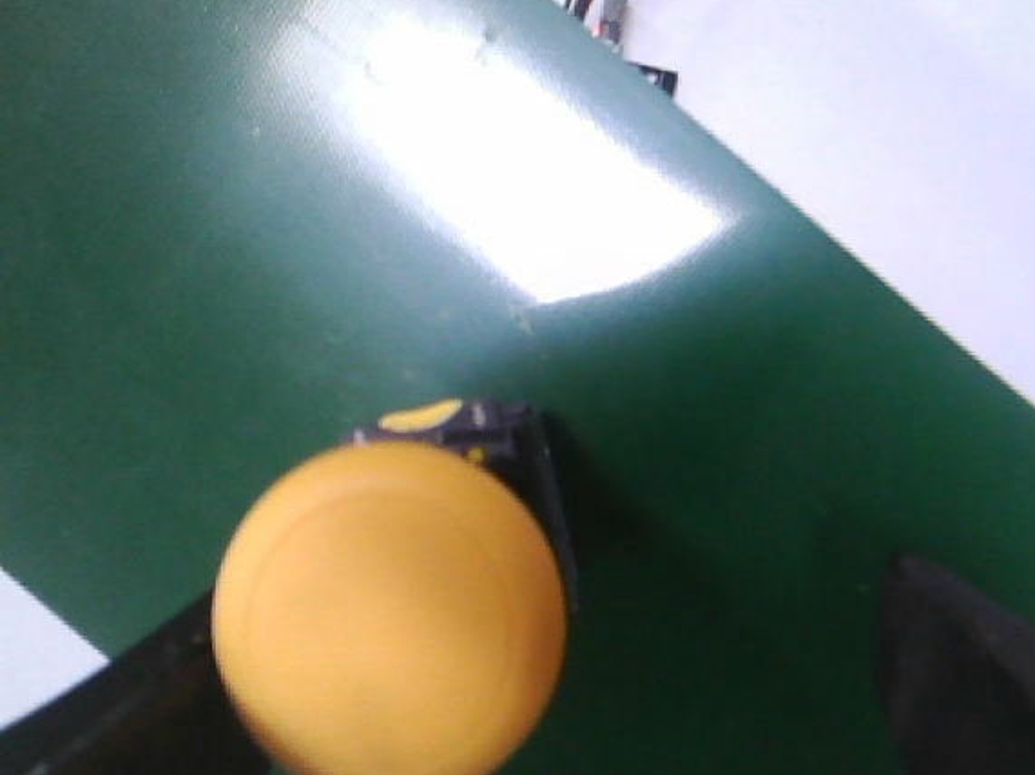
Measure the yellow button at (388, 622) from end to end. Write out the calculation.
True span ≈ 3.6 cm
Edges: (263, 497), (514, 748)
Apparent span = √((514 - 263)² + (748 - 497)²) = 355 px
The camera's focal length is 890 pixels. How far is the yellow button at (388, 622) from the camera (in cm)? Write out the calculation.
Distance from the camera = focal length · true span / apparent span = 890 · 3.6 / 355 = 9.0 cm
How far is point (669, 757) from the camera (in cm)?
16.8
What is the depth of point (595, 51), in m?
0.16
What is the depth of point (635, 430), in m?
0.17
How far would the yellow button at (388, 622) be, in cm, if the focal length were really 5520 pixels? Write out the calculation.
Distance from the camera = focal length · true span / apparent span = 5520 · 3.6 / 355 = 56.0 cm
